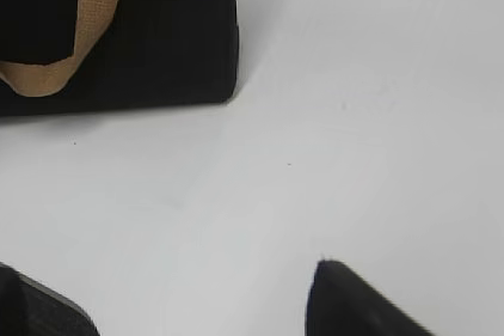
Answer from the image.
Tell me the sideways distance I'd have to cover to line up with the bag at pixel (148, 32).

left by 0.7 centimeters

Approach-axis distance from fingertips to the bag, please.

26.7 centimeters

